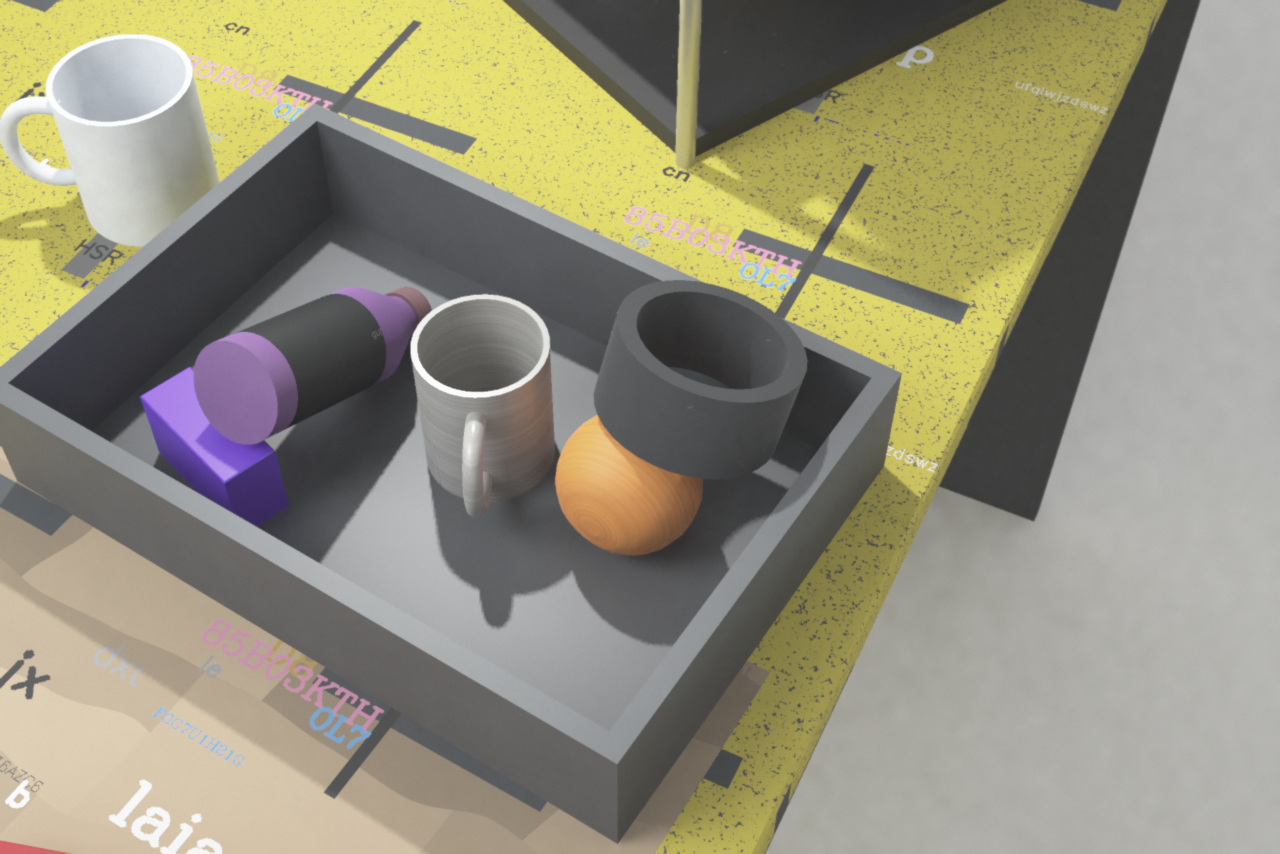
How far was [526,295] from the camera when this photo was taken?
96.1 cm

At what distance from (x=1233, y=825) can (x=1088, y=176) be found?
67.3cm

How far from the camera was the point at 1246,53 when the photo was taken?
2.484 metres

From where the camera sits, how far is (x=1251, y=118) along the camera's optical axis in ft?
7.840

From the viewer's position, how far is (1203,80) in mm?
2443

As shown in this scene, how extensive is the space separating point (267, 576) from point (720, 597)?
211 mm

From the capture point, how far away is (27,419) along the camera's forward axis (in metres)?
0.820

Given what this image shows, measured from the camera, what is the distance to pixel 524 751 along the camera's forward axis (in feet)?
2.457

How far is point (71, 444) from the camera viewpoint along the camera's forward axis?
80.9cm

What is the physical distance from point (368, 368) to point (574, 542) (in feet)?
0.459

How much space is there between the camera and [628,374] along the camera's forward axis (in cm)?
78.8

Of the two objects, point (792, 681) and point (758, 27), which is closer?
point (792, 681)

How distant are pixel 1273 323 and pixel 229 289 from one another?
157.0 centimetres

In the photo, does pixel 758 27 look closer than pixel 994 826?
Yes

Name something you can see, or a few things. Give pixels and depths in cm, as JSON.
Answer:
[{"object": "block", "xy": [213, 454], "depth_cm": 83.8}]

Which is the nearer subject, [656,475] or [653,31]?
[656,475]

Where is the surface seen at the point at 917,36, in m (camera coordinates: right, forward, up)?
(0.185, 1.123, 0.261)

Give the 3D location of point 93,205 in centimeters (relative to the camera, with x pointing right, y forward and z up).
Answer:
(-32.1, 98.8, 13.0)
